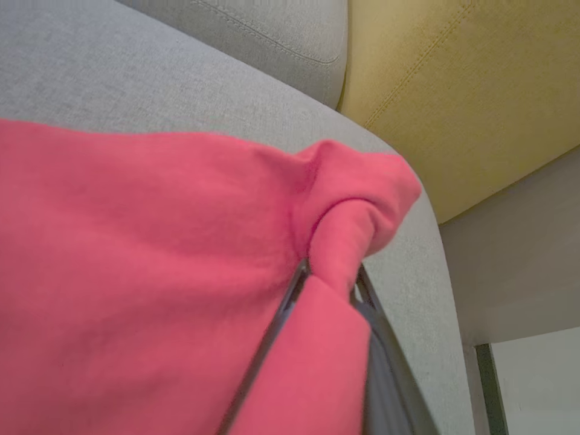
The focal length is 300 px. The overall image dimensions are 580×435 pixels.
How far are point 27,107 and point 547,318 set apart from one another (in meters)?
0.715

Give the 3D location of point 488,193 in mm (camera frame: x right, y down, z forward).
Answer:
(341, -43, 478)

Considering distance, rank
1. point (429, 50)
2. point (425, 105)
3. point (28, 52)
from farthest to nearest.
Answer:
point (425, 105) > point (429, 50) > point (28, 52)

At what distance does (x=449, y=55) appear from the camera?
1.080 feet

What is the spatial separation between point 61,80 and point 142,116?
0.143 feet

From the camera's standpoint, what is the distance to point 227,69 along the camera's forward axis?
0.866ft

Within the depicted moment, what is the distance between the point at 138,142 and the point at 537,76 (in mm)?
411

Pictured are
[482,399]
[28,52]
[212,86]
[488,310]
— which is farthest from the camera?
[482,399]

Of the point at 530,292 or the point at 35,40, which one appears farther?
the point at 530,292

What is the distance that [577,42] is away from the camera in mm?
281

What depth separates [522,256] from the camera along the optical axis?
16.98 inches

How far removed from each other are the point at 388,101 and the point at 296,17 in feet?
0.527

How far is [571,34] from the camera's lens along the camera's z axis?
278 mm

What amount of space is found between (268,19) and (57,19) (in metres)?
0.244

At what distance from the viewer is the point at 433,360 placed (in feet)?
0.660

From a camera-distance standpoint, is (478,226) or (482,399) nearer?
(478,226)

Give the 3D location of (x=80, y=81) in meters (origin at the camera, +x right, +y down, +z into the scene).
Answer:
(-0.119, -0.077, 0.187)

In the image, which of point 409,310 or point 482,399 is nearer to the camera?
point 409,310

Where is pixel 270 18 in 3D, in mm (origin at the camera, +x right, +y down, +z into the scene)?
(-22, -244, 386)

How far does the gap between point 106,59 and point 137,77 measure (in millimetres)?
20

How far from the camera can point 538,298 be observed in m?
0.404

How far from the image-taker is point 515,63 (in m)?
0.312

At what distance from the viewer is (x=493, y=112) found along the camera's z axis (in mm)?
360
